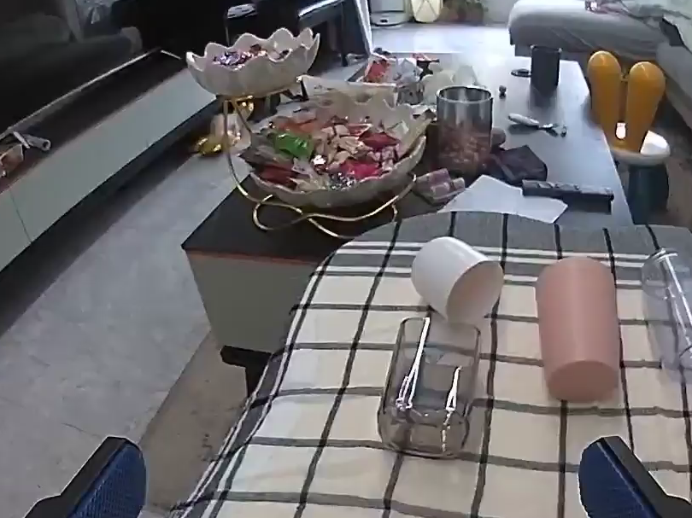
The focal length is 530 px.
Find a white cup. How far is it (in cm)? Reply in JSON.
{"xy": [456, 279], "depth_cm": 43.4}
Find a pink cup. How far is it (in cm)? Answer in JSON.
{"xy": [575, 328], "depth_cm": 38.1}
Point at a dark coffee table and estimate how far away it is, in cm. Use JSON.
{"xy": [572, 97], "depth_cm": 124.3}
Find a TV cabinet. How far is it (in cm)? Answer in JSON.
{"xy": [26, 191], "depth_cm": 128.8}
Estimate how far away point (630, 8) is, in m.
2.129
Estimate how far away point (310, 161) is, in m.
0.763
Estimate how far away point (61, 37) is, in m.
1.598
